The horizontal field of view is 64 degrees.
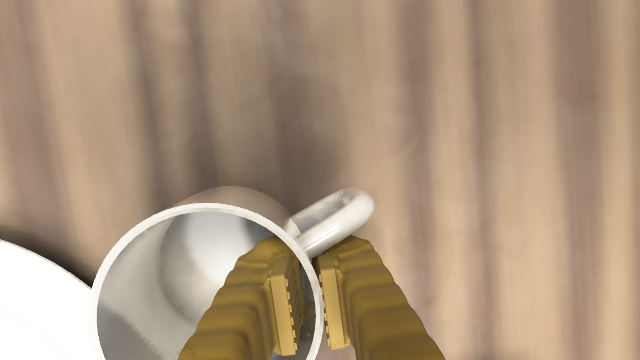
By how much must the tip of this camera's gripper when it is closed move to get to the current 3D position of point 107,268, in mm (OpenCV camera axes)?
(-71, -13, -43)

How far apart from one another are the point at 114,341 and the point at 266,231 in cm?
10.0

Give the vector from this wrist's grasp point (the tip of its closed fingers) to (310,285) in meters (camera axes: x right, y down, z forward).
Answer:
(0.001, -0.002, -0.018)

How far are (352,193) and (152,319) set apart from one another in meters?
0.112

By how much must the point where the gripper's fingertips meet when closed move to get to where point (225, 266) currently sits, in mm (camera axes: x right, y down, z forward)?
(-46, 2, 50)

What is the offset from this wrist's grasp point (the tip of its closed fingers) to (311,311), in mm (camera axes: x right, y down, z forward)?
(2, 9, -18)

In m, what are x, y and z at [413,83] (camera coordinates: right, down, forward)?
(0.052, -0.053, 0.286)

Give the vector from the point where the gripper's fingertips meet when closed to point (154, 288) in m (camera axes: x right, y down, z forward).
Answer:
(-0.079, 0.010, 0.032)

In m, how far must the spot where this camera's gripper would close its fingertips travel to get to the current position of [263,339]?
0.053

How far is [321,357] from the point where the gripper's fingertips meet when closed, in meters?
0.101

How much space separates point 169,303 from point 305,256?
11.7 centimetres

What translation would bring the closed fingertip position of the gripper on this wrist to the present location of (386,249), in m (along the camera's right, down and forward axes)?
(0.044, -0.004, 0.070)

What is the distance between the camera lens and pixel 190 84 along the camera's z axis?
0.283m

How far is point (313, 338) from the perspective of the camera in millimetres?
194

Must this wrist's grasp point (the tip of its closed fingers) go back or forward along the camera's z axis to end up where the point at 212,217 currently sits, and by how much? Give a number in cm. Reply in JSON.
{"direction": "forward", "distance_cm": 4.7}

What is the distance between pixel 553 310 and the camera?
30.8 centimetres

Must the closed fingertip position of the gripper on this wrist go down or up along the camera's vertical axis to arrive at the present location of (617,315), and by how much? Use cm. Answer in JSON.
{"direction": "down", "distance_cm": 3.6}

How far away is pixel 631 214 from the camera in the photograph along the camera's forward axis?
0.300 metres

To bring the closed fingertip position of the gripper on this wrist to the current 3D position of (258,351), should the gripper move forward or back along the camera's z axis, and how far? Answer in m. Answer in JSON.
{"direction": "back", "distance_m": 0.064}

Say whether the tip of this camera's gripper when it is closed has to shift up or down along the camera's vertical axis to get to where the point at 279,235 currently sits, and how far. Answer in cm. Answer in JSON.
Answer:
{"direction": "up", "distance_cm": 2.4}
